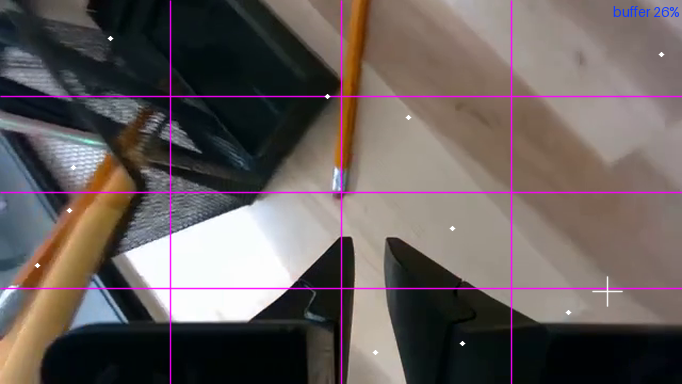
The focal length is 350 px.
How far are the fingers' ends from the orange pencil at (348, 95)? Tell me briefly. That's about 0.104 meters.
